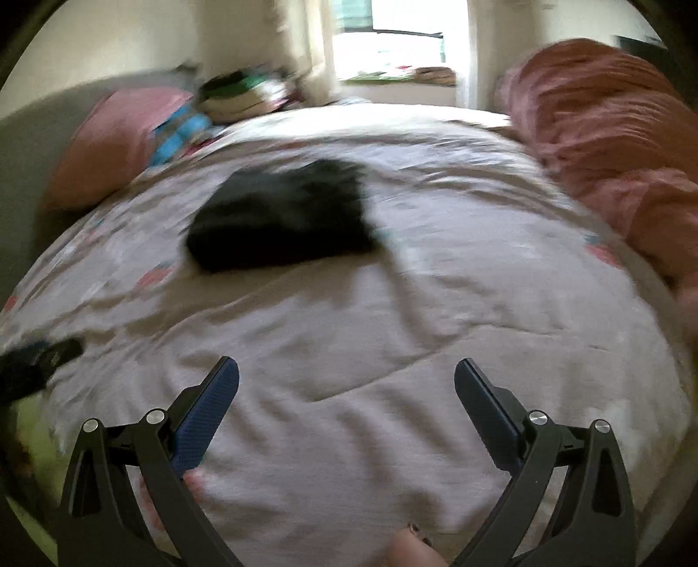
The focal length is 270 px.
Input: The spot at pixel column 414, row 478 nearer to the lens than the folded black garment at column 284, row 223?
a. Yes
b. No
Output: a
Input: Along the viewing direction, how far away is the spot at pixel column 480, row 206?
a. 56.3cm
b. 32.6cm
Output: b
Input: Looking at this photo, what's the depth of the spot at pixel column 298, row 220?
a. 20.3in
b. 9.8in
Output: b
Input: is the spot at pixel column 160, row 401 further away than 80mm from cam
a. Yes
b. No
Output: a
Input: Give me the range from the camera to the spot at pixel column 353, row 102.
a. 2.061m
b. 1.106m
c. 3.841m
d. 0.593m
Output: a
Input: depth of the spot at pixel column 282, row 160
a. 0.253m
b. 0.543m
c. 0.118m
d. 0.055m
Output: b
